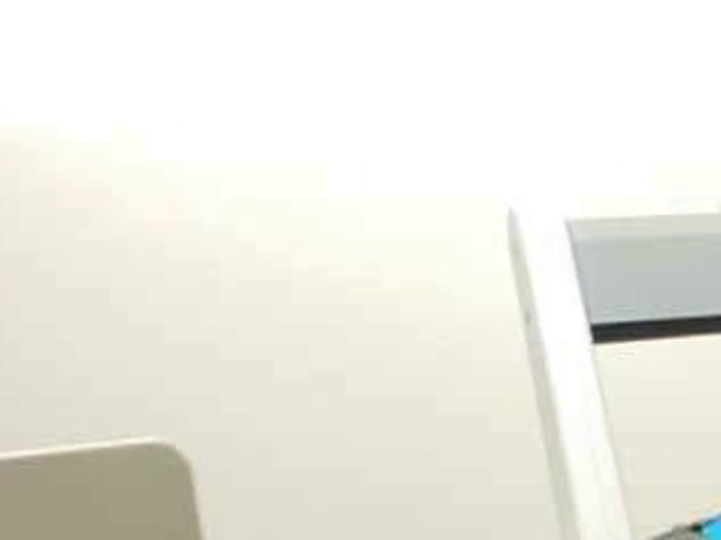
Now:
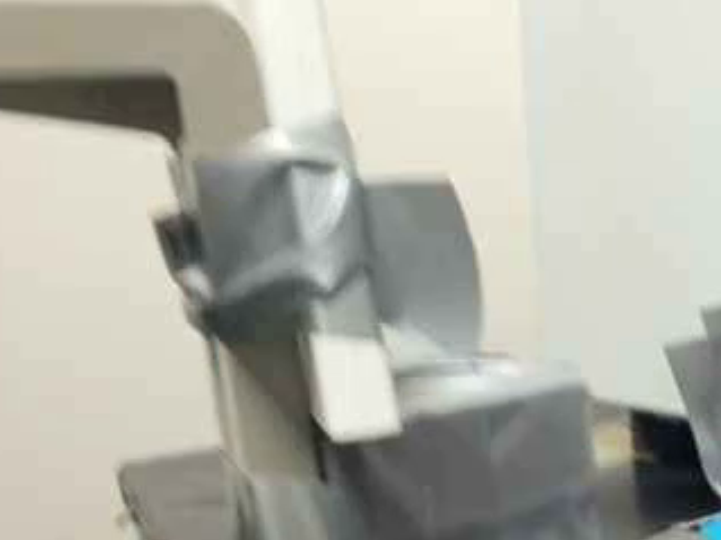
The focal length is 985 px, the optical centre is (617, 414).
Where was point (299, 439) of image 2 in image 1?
out of view
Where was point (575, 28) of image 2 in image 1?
out of view
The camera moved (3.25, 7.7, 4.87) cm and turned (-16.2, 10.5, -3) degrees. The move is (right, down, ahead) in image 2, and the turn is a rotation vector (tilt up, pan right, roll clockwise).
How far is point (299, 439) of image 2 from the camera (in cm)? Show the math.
Same point in image 1: out of view, so can't triangulate
Depth ≈ 30.3 cm
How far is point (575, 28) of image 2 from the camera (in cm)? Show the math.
Same point in image 1: out of view, so can't triangulate
Depth ≈ 61.7 cm
